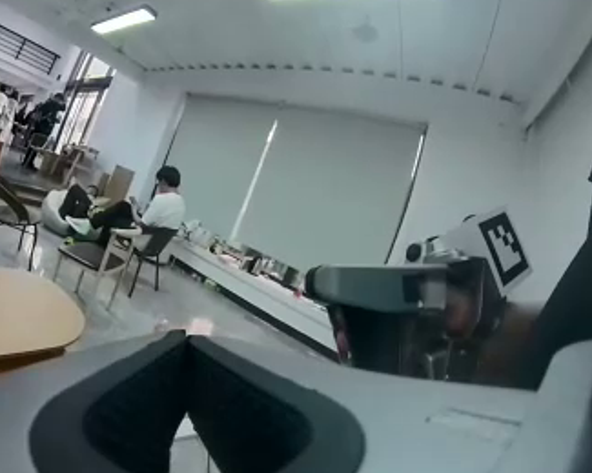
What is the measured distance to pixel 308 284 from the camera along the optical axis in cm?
22.0

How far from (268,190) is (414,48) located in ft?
7.32

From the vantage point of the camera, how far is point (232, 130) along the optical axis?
3.74 meters

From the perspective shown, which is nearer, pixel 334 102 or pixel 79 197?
pixel 79 197

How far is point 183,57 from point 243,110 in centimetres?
126.9

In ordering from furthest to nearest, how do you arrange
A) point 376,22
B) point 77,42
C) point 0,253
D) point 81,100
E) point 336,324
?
point 81,100 → point 77,42 → point 376,22 → point 0,253 → point 336,324

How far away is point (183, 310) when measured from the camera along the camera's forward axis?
2.40 metres

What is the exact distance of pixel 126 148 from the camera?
406.1 cm

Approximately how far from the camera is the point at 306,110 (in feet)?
11.35

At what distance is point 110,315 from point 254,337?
142.9 cm

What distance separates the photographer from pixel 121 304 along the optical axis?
1845 mm

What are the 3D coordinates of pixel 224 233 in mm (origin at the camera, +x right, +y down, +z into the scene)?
(-932, -27, 3640)

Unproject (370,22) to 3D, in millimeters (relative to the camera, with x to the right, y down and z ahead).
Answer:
(788, -1769, 2098)

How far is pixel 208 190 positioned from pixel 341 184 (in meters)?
1.81

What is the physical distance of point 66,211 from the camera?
2254 mm

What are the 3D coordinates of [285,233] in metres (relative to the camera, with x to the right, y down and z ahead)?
(-0.129, -0.032, 3.463)

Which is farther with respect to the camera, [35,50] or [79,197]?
[35,50]

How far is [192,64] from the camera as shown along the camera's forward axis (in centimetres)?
357.0

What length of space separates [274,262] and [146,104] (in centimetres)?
354.0

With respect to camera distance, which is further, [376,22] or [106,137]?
[106,137]

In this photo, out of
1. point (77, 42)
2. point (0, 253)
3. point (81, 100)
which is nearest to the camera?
point (0, 253)

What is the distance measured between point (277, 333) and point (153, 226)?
1827 mm

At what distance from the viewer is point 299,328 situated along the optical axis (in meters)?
3.13
